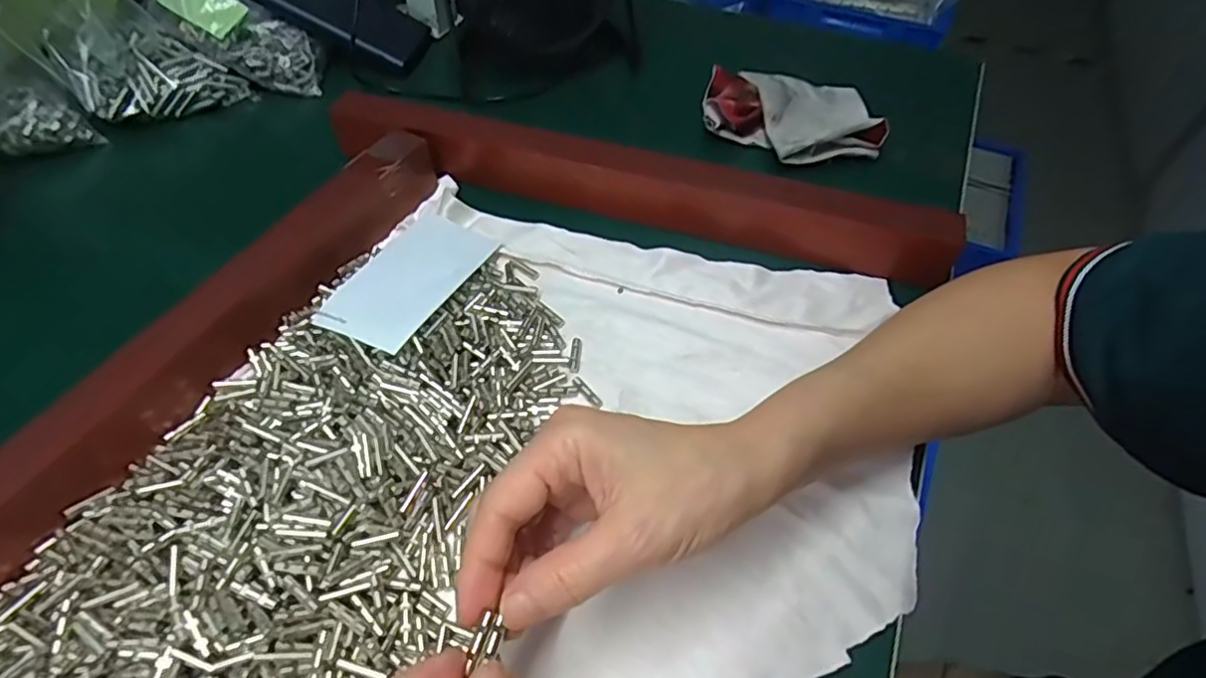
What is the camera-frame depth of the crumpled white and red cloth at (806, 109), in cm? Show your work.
Edges: (701, 103), (887, 137)
Actual span parallel to the image plane ≈ 13.7 cm
Apparent span = √((887 − 701)² + (137 − 103)²) = 189 px
Focal length ≈ 640 px
Distance from the camera = focal length × actual span ÷ apparent span = 640 × 13.7 ÷ 189 = 46.4 cm
